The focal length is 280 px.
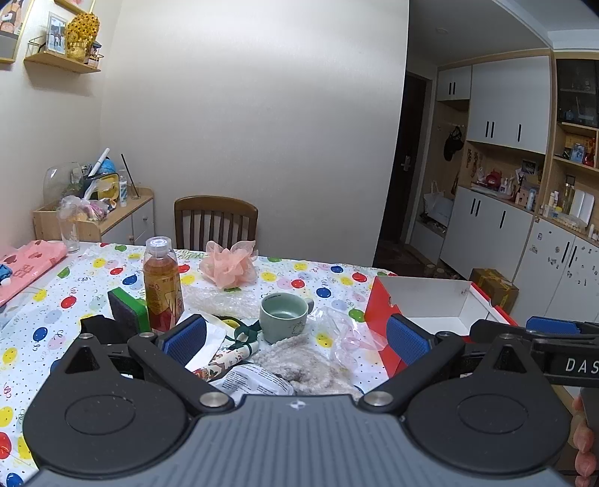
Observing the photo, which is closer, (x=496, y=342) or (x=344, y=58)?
(x=496, y=342)

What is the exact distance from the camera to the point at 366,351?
507 mm

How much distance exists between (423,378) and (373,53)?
1608 millimetres

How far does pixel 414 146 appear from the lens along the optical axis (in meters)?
2.97

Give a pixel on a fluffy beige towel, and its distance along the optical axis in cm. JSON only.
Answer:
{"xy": [300, 360], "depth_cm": 43.2}

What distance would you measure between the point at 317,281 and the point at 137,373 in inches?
26.52

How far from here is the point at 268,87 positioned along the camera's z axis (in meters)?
1.21

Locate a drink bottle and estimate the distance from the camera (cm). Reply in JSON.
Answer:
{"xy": [162, 285], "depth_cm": 41.4}

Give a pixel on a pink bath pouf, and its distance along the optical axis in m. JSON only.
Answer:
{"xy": [228, 268], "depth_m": 0.634}

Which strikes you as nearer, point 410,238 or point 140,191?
point 140,191

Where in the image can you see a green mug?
(285,317)

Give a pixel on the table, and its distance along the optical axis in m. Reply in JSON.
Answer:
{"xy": [311, 274], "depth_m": 0.778}

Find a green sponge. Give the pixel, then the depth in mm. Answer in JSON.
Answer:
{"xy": [125, 307], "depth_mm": 419}

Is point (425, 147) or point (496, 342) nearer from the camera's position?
point (496, 342)

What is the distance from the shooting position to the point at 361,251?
162.5cm

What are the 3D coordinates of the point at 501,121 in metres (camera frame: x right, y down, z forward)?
(1.720, -1.075, 1.714)

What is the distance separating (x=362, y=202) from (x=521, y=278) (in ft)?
4.54

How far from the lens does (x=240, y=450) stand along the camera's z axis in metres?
0.04

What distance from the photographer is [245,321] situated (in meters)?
0.53

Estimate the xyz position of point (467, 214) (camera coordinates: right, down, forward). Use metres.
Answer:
(1.573, -0.321, 2.250)

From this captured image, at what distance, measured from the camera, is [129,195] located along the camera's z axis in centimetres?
123.3

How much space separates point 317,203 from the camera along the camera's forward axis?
1.48 metres

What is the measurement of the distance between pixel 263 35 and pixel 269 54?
11.7 cm
